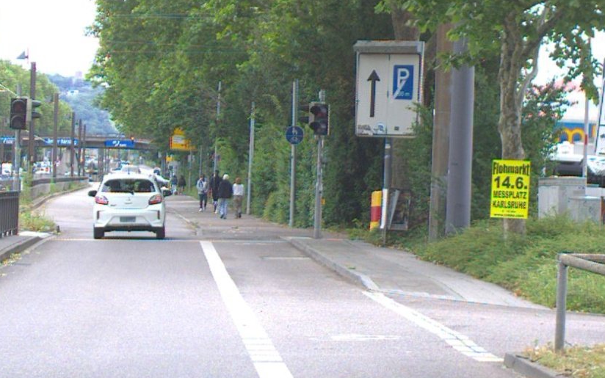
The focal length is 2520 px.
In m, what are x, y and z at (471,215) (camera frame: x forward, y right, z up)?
(47.30, 3.16, -0.49)

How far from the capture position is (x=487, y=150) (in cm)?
4732

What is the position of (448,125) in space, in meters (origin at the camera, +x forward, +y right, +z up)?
(52.53, 3.02, 1.30)

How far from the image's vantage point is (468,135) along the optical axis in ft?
162

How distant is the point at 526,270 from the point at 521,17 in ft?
14.7

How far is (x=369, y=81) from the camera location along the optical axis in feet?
207

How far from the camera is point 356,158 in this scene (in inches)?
2616

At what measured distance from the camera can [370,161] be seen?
2554 inches

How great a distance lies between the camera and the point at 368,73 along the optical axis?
63.3 m

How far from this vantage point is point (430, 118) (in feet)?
173

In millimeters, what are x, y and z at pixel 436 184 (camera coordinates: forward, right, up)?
(54715, 2898, 101)

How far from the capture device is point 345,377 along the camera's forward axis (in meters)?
19.0

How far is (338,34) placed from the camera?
6832 cm
